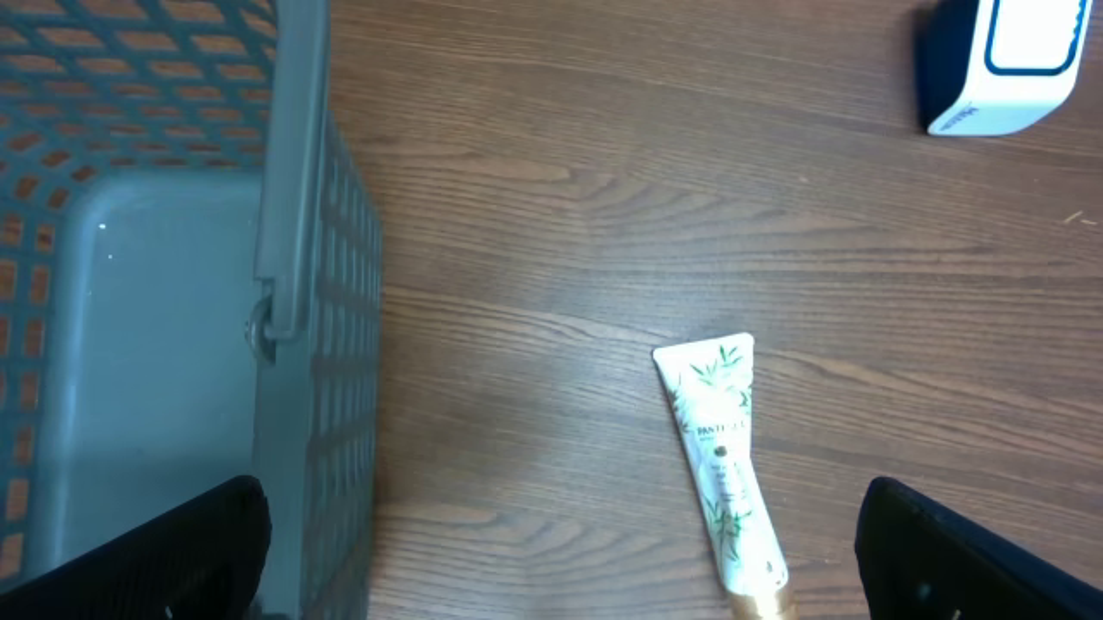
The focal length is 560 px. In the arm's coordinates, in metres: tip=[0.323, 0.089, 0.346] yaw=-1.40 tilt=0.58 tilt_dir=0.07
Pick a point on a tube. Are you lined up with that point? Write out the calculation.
Tube: at (707, 369)
Spot straight below the gripper: (521, 405)
Error right in the image: about 0.142 m
Error up in the image: about 0.030 m
Image right, in the arm's axes = (cos(yaw), sin(yaw)) = (cos(-1.40), sin(-1.40)) = (0.170, -0.985)
Image up, in the arm's axes = (-sin(yaw), cos(yaw)) = (0.985, 0.170)
Move = error right * image right + error up * image up = 0.142 * (0.170, -0.985) + 0.030 * (0.985, 0.170) = (0.054, -0.135) m
New position = tip + move = (0.323, 0.089) + (0.054, -0.135) = (0.377, -0.046) m
Length of the move = sqrt(0.054^2 + (-0.135)^2) = 0.145 m
Lined up (within 0.02 m)? 0.145 >= 0.02, so no
